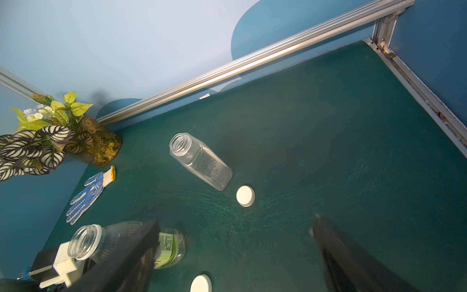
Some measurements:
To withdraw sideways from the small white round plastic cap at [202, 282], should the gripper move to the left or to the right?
right
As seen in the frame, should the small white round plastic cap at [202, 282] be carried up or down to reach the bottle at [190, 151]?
up
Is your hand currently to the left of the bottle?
no
